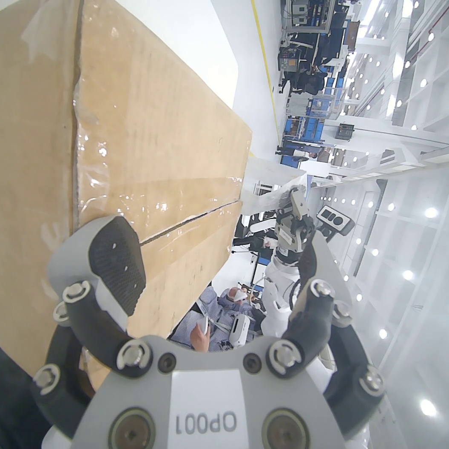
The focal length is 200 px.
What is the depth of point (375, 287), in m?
5.911
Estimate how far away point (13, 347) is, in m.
0.132
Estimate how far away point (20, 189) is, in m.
0.085
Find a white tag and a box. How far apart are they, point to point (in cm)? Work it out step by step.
White tag: pixel (206, 401), depth ~ 5.0 cm
Box: pixel (80, 119), depth ~ 7.3 cm
Gap across the image ~ 9.7 cm
Depth gap = 7.3 - 5.0 = 2.3 cm
Straight-line distance = sqrt(gap across the image**2 + depth gap**2) = sqrt(9.7**2 + 2.3**2) = 10.0 cm
